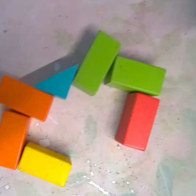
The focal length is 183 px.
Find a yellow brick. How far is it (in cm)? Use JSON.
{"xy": [44, 164], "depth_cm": 20.9}
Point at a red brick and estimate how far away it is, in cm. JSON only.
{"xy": [136, 121], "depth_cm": 21.0}
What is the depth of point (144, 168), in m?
0.246
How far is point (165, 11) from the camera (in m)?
0.230
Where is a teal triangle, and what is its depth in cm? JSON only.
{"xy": [58, 83], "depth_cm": 20.1}
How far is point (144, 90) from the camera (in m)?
0.207
